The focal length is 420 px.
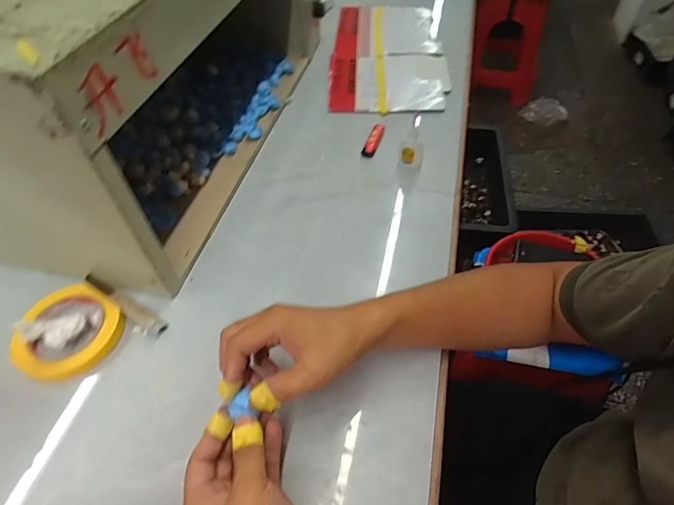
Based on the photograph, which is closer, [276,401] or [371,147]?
[276,401]

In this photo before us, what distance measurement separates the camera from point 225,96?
0.736 m

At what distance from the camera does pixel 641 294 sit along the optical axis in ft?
1.125

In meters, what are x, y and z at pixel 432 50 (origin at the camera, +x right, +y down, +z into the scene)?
(0.190, -0.403, 0.823)

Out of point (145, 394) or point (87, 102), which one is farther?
point (145, 394)

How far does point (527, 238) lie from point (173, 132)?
688mm

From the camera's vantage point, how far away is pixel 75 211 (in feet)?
1.320

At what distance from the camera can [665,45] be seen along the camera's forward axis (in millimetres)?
1869

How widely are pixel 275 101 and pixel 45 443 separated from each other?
55.5cm

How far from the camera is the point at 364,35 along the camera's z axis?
836 millimetres

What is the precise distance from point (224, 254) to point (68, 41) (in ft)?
0.899

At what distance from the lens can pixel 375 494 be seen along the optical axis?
37.0 centimetres

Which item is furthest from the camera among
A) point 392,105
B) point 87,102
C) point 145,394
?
point 392,105

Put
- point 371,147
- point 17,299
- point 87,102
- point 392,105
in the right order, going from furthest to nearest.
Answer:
point 392,105 → point 371,147 → point 17,299 → point 87,102

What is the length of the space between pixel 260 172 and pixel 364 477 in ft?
1.390

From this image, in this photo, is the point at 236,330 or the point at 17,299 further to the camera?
the point at 17,299

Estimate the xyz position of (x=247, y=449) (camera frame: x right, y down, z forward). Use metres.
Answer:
(-0.071, 0.156, 0.334)

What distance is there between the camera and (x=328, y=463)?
38.8 centimetres

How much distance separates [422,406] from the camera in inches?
16.43

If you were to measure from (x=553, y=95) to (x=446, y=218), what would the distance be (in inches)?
61.07

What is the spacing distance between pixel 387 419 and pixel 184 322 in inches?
9.82

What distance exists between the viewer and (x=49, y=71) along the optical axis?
0.295 metres

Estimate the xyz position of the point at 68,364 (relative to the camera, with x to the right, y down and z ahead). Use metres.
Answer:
(-0.280, 0.117, 0.447)
